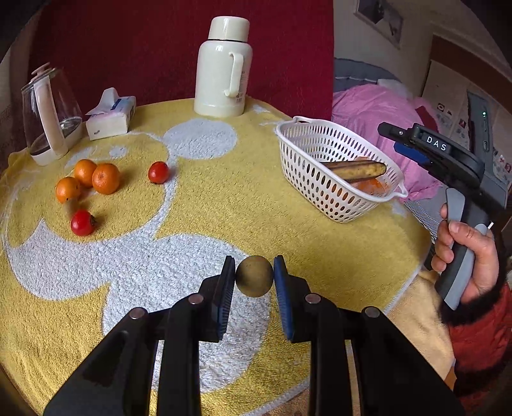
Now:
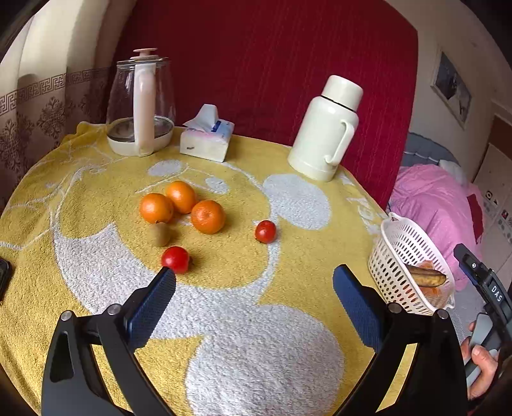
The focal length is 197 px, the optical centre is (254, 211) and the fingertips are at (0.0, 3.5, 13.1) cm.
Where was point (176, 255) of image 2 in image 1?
[80, 219]
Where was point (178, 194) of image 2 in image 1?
[82, 171]
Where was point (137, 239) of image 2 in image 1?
[59, 222]
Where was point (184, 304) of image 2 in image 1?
[94, 259]
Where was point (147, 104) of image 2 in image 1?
[46, 112]
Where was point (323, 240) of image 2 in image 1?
[227, 164]
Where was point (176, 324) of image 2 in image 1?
[90, 278]
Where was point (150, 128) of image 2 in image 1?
[56, 131]
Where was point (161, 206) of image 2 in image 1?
[68, 185]
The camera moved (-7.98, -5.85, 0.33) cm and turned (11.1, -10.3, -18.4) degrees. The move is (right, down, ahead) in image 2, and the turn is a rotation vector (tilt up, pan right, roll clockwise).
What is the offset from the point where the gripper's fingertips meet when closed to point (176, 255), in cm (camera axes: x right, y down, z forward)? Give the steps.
Same point in image 1: (80, 219)
Lens distortion: too large to triangulate
Estimated depth ≈ 17.4 cm
Right of the camera ≈ -7.4 cm
Down from the camera ≈ 4.2 cm
Offset = (right, down, depth) - fingertips = (-7.4, 4.2, 17.4) - (0.0, 3.5, 13.1) = (-7.4, 0.7, 4.3) cm
Is that point where the fingertips would close? no
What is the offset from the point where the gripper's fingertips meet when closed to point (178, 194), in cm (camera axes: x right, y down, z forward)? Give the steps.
Same point in image 1: (82, 171)
Lens distortion: too large to triangulate
Estimated depth ≈ 23.2 cm
Right of the camera ≈ -9.5 cm
Down from the camera ≈ -2.1 cm
Offset = (right, down, depth) - fingertips = (-9.5, -2.1, 23.2) - (0.0, 3.5, 13.1) = (-9.5, -5.6, 10.1) cm
Is that point where the fingertips would close? no
